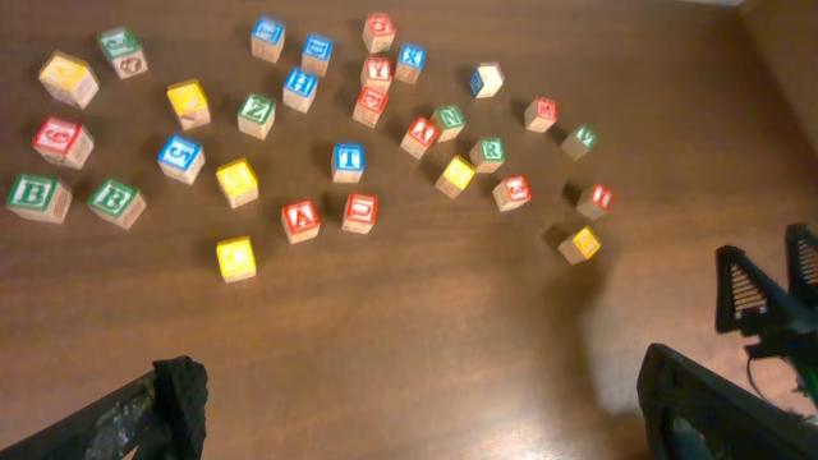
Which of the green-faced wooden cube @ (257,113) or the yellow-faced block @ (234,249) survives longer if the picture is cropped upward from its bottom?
the green-faced wooden cube
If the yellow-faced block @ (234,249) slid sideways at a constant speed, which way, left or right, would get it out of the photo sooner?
left
